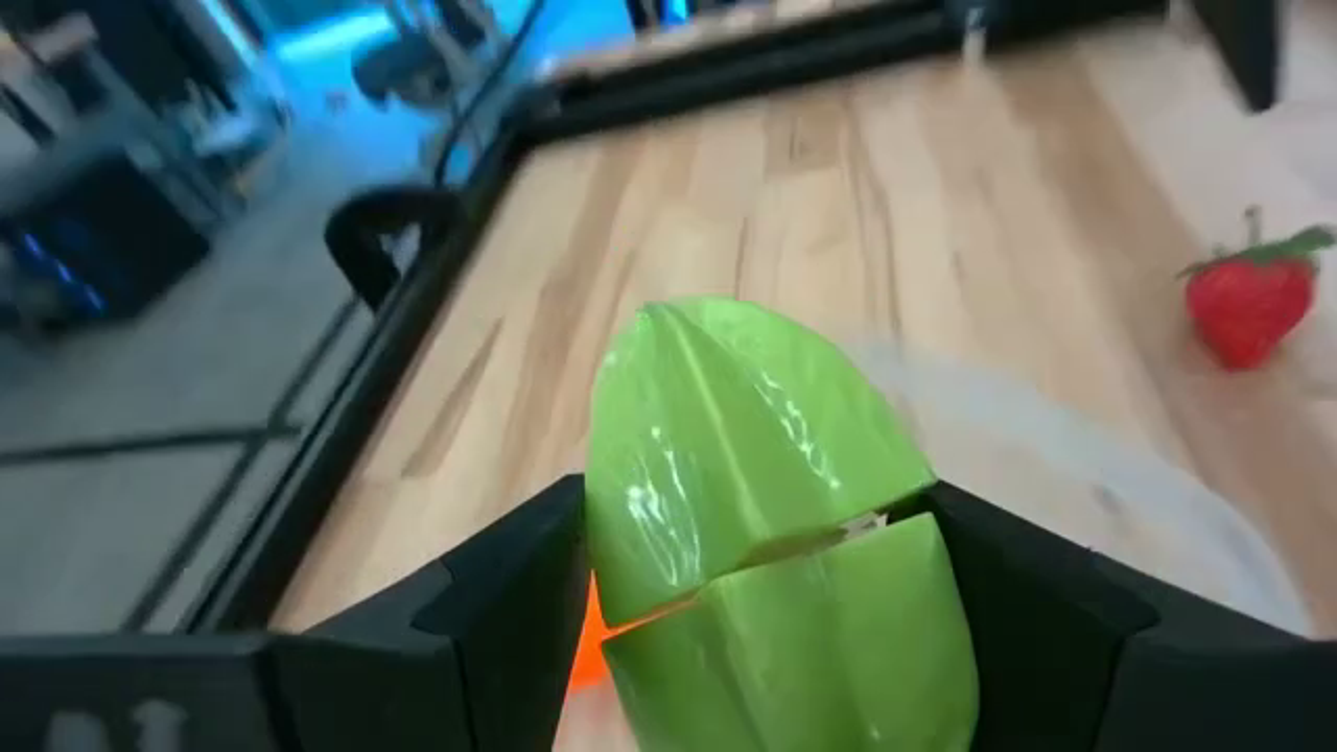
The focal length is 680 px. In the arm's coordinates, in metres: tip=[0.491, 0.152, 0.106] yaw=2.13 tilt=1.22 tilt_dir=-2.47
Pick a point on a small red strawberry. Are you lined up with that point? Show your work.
Small red strawberry: at (1250, 289)
Going straight down, the gripper lands at: (738, 501)
Error right in the image ~ 0.151 m
Error up in the image ~ 0.105 m
Image right, in the arm's axes = (cos(yaw), sin(yaw)) = (cos(2.13), sin(2.13)) = (-0.531, 0.848)
Image up, in the arm's axes = (-sin(yaw), cos(yaw)) = (-0.848, -0.531)
Move = error right * image right + error up * image up = 0.151 * (-0.531, 0.848) + 0.105 * (-0.848, -0.531) = (-0.169, 0.072) m
Goal = tip + move = (0.491, 0.152) + (-0.169, 0.072) = (0.322, 0.224) m
Distance to move = sqrt((-0.169)**2 + 0.072**2) = 0.184 m
Lined up (within 0.02 m)? 0.184 >= 0.02, so no
